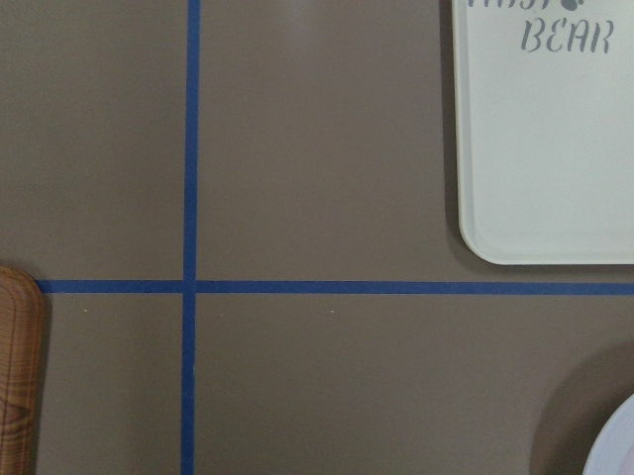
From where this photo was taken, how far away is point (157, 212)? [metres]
Around 0.364 m.
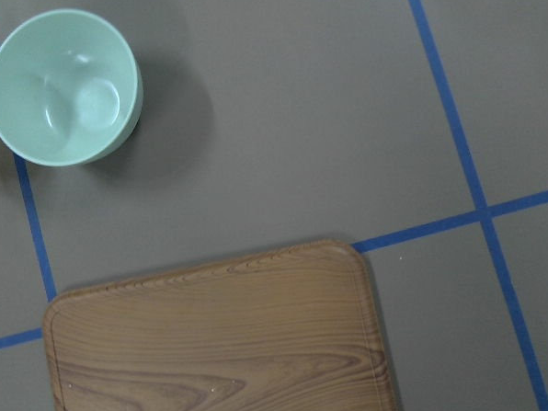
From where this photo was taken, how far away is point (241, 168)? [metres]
Around 0.392 m.
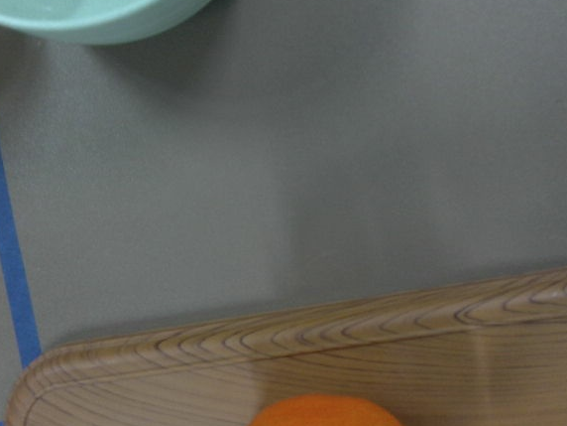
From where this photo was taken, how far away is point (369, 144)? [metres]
Around 0.181 m.
